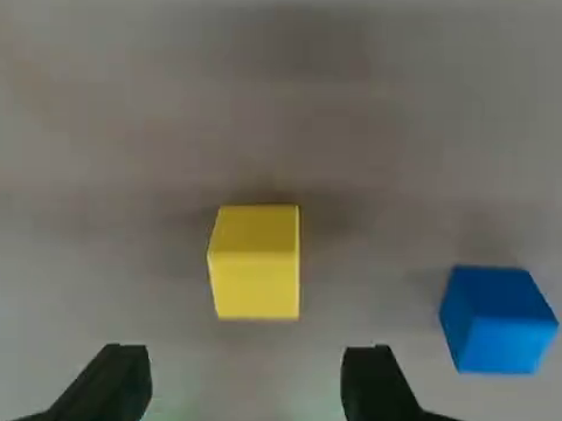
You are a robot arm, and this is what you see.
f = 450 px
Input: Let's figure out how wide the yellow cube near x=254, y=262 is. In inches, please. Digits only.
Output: 2.0
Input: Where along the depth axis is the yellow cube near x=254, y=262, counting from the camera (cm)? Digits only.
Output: 24.2
